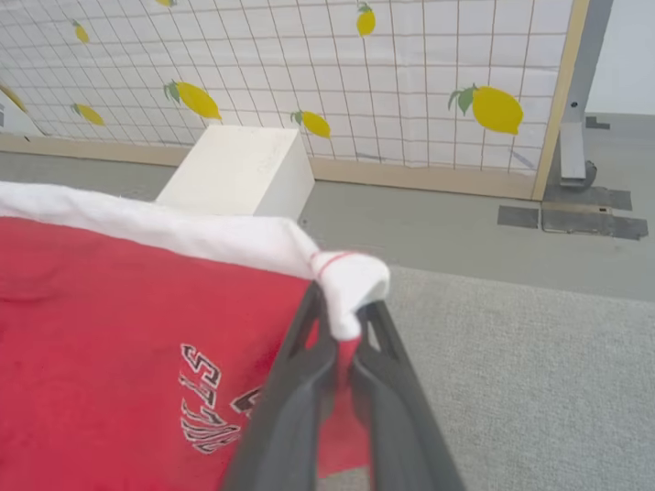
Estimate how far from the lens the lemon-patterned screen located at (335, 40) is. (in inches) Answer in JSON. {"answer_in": 29}
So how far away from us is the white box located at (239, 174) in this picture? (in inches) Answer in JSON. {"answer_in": 34}
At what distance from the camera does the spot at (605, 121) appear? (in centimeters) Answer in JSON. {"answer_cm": 89}
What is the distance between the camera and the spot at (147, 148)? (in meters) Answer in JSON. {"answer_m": 1.12}
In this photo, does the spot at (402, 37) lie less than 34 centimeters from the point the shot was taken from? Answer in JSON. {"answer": false}
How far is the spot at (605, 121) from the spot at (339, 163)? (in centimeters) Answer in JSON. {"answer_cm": 53}
